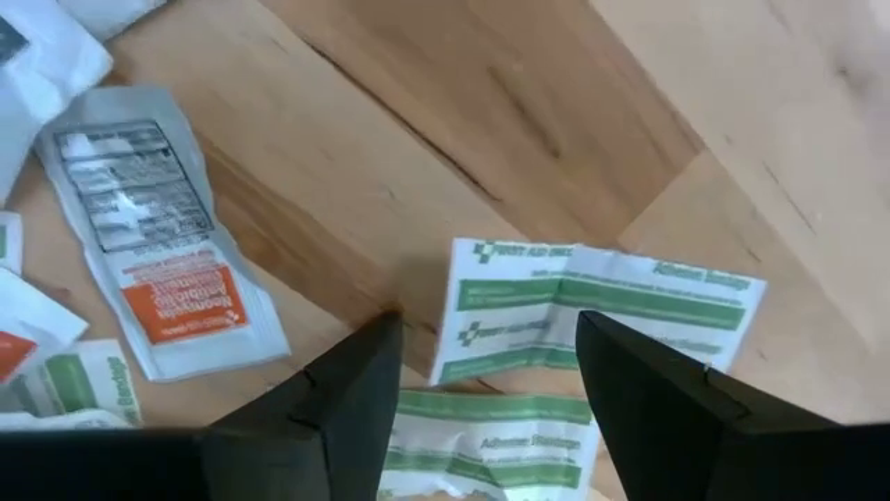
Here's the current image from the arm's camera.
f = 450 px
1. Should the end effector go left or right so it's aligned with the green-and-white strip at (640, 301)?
right
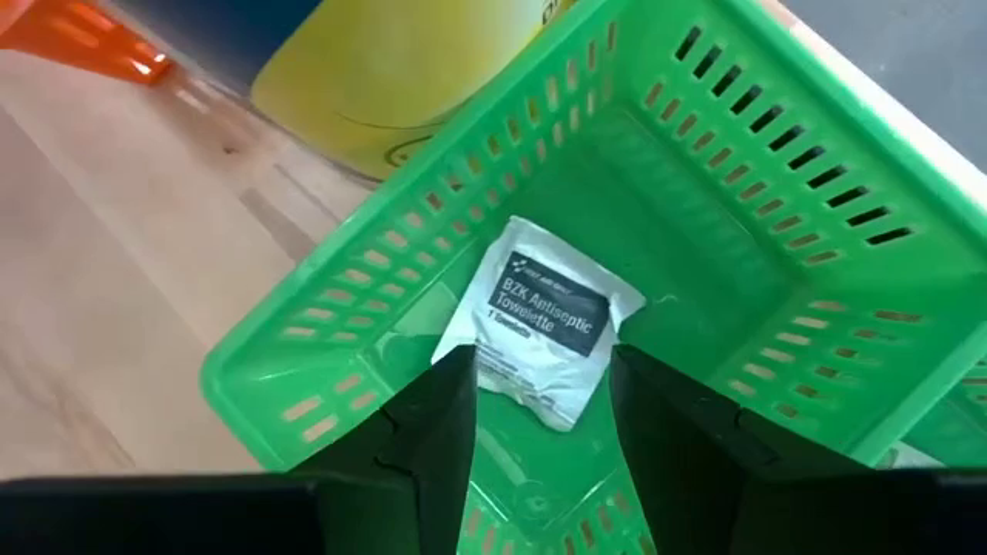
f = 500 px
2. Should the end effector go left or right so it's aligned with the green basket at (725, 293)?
right
